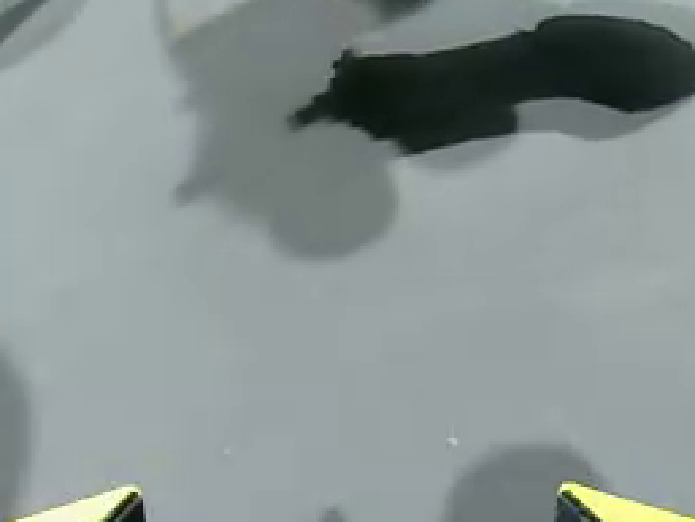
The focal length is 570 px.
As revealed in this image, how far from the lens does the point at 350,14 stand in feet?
1.283

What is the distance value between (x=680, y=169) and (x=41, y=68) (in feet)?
1.606

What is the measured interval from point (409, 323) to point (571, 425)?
0.088m

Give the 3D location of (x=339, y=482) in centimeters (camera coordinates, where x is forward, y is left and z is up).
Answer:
(22.9, 0.3, -9.3)

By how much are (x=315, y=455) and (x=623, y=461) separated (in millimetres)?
135

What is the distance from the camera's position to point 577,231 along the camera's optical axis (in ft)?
0.904

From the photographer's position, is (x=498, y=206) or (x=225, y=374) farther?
(x=498, y=206)

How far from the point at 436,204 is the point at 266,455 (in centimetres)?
15.2

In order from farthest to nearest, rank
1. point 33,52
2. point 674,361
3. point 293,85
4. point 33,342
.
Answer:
point 33,52 → point 293,85 → point 33,342 → point 674,361

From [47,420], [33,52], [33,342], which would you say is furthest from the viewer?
[33,52]

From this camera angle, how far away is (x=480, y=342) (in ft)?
0.830

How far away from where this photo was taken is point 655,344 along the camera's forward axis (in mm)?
239

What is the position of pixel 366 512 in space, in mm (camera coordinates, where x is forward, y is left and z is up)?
(221, -8, -104)

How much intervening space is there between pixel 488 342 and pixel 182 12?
1.182ft

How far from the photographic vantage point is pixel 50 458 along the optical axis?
0.250 meters

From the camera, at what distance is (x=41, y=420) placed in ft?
0.857

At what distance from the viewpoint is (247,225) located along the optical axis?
0.304 m

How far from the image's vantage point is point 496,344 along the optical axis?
25.1cm

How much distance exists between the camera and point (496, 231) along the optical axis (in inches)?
11.09

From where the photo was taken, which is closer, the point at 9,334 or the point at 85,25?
the point at 9,334

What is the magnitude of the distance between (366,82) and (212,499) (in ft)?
0.845

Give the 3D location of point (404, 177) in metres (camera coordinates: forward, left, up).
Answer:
(0.306, -0.031, 0.045)

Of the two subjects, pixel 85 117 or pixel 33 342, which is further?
pixel 85 117
